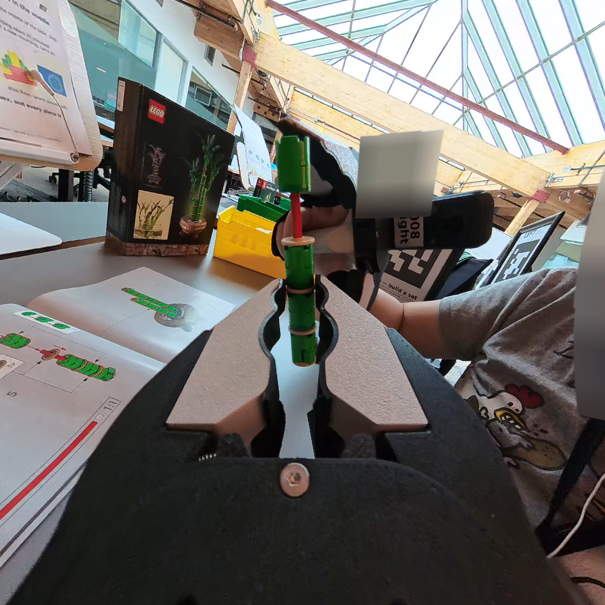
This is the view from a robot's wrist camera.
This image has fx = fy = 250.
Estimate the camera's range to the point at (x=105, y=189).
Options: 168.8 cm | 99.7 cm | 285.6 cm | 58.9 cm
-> 285.6 cm
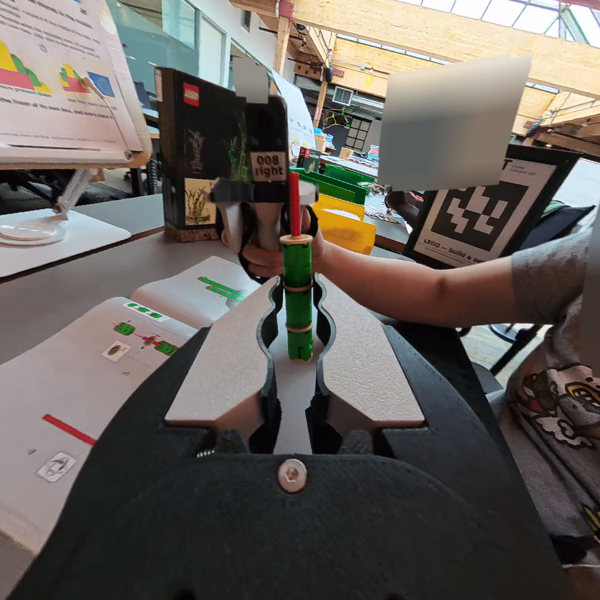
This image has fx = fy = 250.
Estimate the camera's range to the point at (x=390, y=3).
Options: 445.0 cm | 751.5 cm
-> 445.0 cm
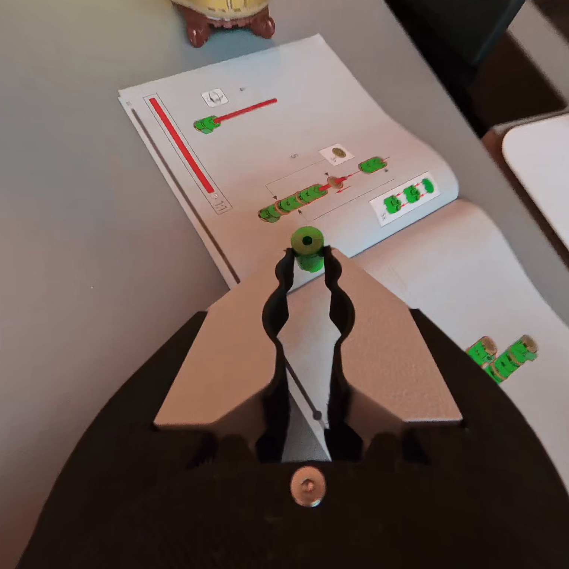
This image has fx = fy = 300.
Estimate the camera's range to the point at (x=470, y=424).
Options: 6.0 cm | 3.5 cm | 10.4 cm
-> 6.0 cm
